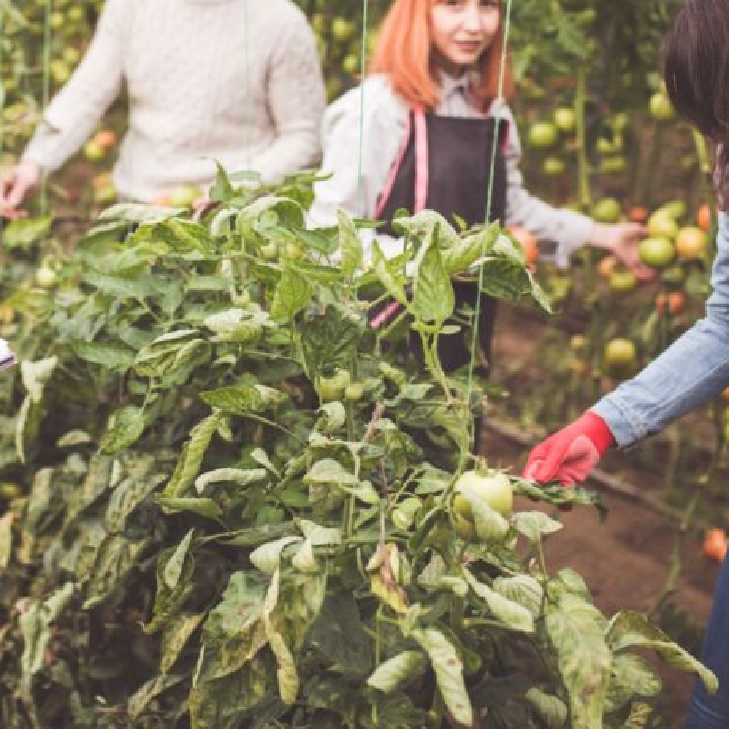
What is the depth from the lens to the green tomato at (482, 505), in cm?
98.6
